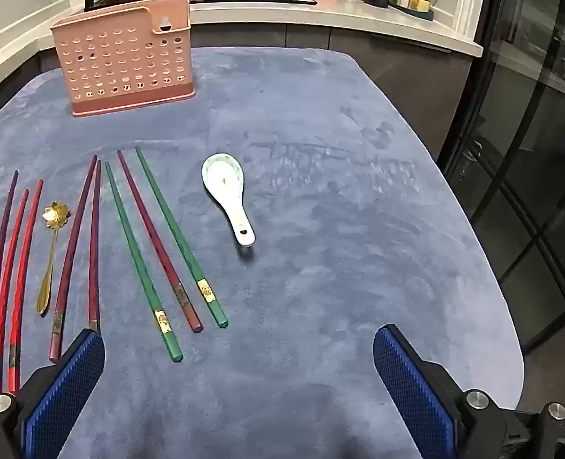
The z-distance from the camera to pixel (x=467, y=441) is 5.6 centimeters.
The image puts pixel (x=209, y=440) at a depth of 16.7 centimeters.
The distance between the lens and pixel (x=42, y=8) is 75.4 centimeters.
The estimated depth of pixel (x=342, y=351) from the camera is 21.7 centimeters.
